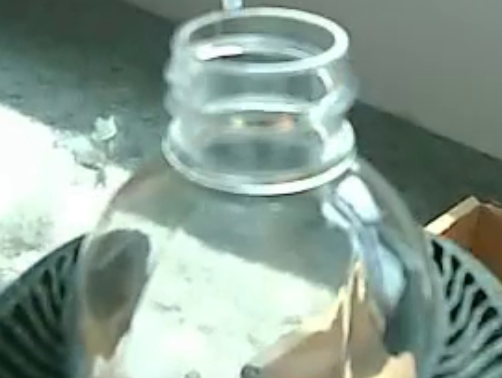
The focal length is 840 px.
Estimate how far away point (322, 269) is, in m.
0.10
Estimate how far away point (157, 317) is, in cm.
10.0
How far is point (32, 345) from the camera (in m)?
0.10
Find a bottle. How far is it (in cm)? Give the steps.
Pixel: (261, 310)
Edge pixels: (80, 267), (429, 262)
Size in the image = √((429 - 80)² + (267 - 262)²) = 349 px
Physical size ≈ 4.4 cm
Depth = focal length × physical size / size in the image = 840 × 4.4 / 349 = 10.6 cm
